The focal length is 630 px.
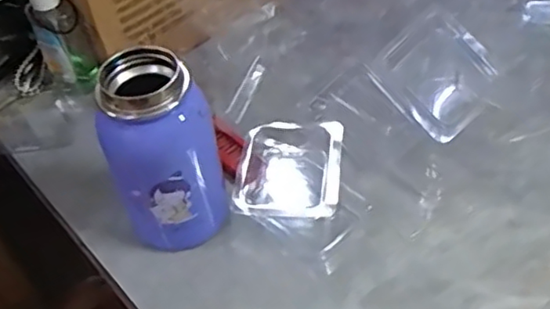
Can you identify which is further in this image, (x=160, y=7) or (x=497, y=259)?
(x=160, y=7)

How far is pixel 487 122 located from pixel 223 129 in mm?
220

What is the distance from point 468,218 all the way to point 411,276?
68 millimetres

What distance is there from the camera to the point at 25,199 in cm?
106.6

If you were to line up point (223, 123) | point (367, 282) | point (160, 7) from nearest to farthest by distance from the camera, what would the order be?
1. point (367, 282)
2. point (223, 123)
3. point (160, 7)

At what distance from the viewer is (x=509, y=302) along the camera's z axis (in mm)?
418

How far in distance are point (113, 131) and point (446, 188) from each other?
0.833 feet

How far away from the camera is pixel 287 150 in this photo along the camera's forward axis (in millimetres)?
500

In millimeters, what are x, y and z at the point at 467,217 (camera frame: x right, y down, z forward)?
(144, 47, 464)

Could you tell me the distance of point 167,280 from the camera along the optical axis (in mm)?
455

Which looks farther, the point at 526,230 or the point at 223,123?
the point at 223,123

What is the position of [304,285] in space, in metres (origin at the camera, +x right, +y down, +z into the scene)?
(0.021, 0.092, 0.439)

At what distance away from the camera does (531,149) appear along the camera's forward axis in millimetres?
503

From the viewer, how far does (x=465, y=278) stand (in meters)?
0.433

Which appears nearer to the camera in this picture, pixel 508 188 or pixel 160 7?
pixel 508 188

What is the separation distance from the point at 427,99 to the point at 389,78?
3.7cm

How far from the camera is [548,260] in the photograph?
436 millimetres

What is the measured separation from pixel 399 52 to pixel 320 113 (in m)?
0.082

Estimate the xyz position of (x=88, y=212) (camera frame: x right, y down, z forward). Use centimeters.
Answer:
(-15.2, 4.7, 51.4)

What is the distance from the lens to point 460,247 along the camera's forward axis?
449mm

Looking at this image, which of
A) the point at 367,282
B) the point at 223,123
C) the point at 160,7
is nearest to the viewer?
the point at 367,282

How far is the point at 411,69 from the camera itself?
0.524 m

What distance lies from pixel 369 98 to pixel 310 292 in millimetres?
178
